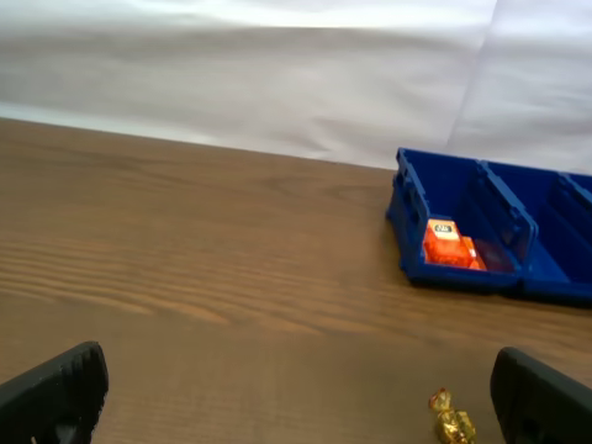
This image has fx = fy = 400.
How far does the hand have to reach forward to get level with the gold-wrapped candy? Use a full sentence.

Ignoring sideways offset, the gold-wrapped candy is ahead of the fingertips along the gripper's axis by 113 mm.

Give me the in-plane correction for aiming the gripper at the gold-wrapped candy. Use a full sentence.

The sideways and vertical offset from the gripper's axis to the gold-wrapped candy is 98 mm to the right and 158 mm down.

